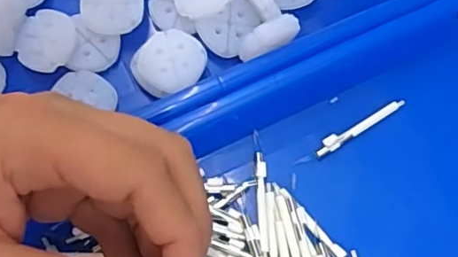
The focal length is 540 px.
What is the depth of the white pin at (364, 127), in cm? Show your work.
Opposite edges: (315, 154), (402, 100)
True size ≈ 5.8 cm
Size in the image = √((402 − 315)² + (154 − 100)²) = 102 px
Depth = focal length × true size / size in the image = 540 × 5.8 / 102 = 30.7 cm
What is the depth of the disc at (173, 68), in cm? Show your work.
Opposite edges: (196, 38), (144, 90)
True size ≈ 4.1 cm
Size in the image = √((196 − 144)² + (90 − 38)²) = 74 px
Depth = focal length × true size / size in the image = 540 × 4.1 / 74 = 29.9 cm
